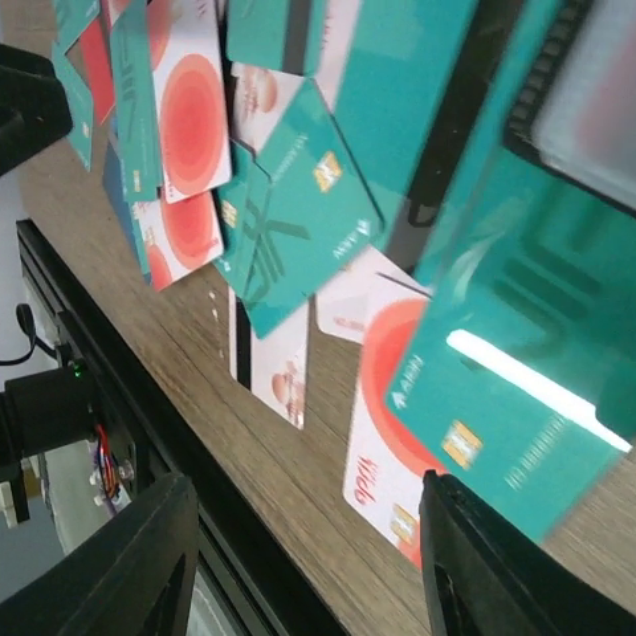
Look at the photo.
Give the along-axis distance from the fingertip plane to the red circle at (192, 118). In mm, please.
roughly 148 millimeters
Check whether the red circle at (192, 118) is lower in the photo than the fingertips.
no
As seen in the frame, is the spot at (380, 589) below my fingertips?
yes
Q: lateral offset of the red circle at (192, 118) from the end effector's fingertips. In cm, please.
5 centimeters to the left
